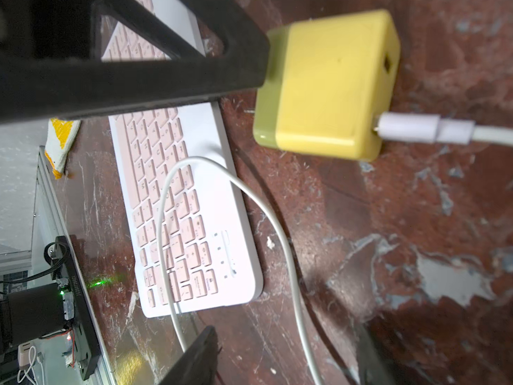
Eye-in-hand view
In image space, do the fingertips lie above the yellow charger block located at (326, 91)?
No.

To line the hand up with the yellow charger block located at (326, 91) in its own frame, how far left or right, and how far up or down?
0.013 m to the right, then 0.083 m up.

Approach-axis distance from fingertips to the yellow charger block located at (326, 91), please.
Around 0.020 m.

